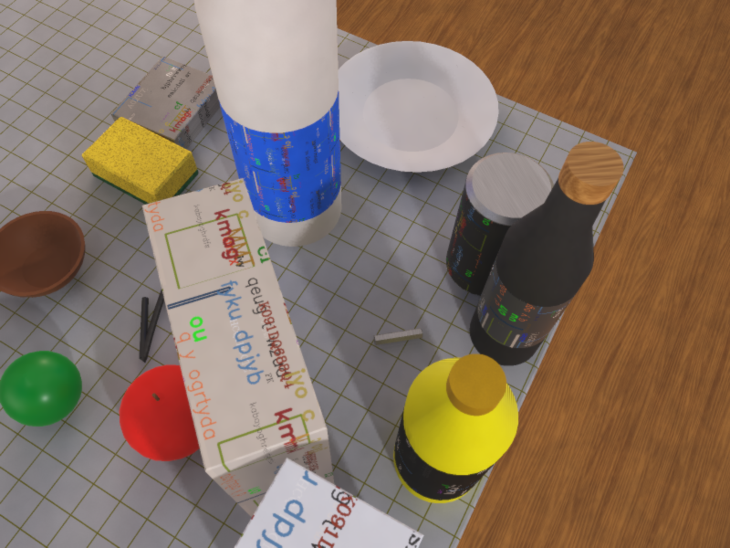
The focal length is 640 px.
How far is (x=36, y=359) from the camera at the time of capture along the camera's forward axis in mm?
471

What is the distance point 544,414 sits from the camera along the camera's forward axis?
1375 millimetres

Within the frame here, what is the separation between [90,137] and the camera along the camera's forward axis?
0.637 m

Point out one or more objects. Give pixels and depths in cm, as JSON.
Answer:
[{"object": "sponge", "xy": [140, 163], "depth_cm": 58.3}, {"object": "box", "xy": [235, 342], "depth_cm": 31.9}, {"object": "bottle", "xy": [545, 258], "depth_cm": 39.5}, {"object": "ball", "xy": [40, 388], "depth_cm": 46.1}]

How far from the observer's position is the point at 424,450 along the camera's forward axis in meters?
0.371

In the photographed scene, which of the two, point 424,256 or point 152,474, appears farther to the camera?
point 424,256

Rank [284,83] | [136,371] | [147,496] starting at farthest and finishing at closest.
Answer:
1. [136,371]
2. [147,496]
3. [284,83]

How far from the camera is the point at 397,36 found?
1910mm

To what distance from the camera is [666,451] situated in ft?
4.403

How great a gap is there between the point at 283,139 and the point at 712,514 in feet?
4.146

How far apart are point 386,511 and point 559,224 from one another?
25.0 centimetres

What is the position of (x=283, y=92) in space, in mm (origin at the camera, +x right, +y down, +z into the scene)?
(-53, -117, 413)

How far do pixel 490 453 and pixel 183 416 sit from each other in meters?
0.215

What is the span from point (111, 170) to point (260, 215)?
149 mm

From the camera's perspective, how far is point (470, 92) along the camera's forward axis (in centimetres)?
65.9

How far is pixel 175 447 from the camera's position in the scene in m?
0.449

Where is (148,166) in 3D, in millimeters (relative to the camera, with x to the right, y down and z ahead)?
(-197, -97, 581)

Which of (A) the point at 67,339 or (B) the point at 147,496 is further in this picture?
(A) the point at 67,339
